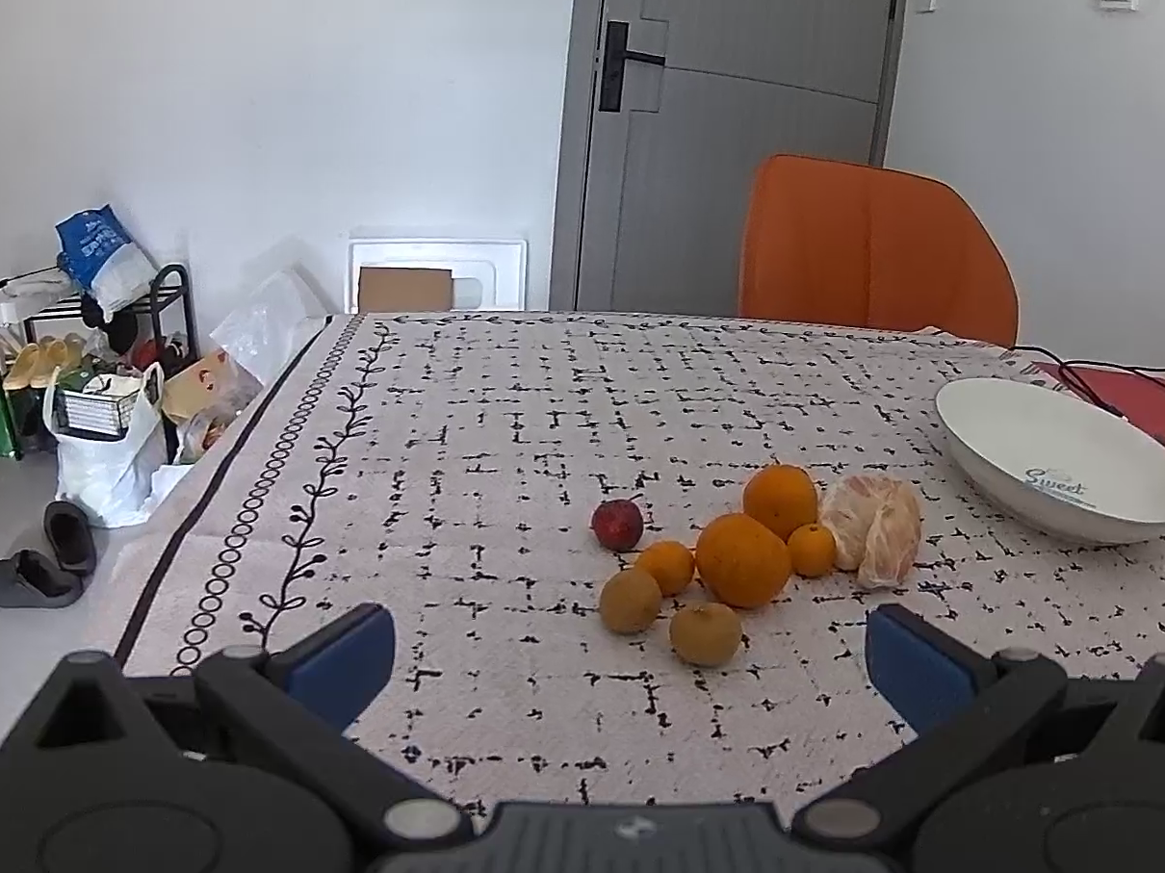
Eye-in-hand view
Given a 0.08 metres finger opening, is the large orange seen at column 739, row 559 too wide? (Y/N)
N.
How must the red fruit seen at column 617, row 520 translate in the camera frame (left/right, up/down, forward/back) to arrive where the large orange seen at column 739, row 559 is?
Right 0.053 metres / down 0.013 metres / back 0.037 metres.
